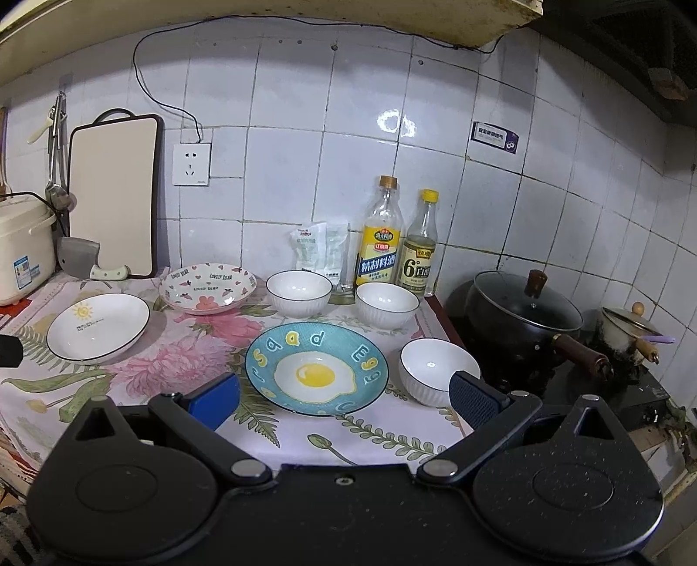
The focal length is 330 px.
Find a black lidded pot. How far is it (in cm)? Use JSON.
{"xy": [527, 318], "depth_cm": 50.1}
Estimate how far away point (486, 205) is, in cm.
66.8
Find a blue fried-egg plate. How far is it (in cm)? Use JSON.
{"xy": [317, 369], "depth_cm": 47.0}
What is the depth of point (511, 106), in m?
0.56
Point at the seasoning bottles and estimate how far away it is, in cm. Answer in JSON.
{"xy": [379, 244], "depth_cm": 63.7}
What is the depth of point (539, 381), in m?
0.57
